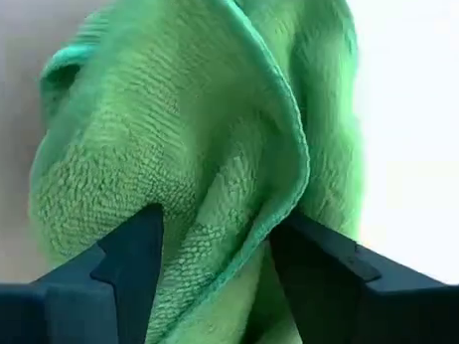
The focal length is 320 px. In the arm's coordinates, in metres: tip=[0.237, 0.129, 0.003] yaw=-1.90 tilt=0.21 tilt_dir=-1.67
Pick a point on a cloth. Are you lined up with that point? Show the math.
Cloth: pixel (206, 156)
Where the gripper would land: (225, 218)
Gap right in the picture ~ -0.008 m
Gap up in the picture ~ 0.023 m
Picture right, in the arm's axes = (cos(yaw), sin(yaw)) = (cos(-1.90), sin(-1.90)) = (-0.323, -0.946)
Picture up, in the arm's axes = (-sin(yaw), cos(yaw)) = (0.946, -0.323)
Move = gap right * picture right + gap up * picture up = -0.008 * (-0.323, -0.946) + 0.023 * (0.946, -0.323) = (0.024, 0.000) m
Target = tip + move = (0.237, 0.129) + (0.024, 0.000) = (0.261, 0.129) m
Length of the move = sqrt(0.024**2 + 0.000**2) = 0.024 m
Lined up (within 0.02 m)? 0.024 >= 0.02, so no
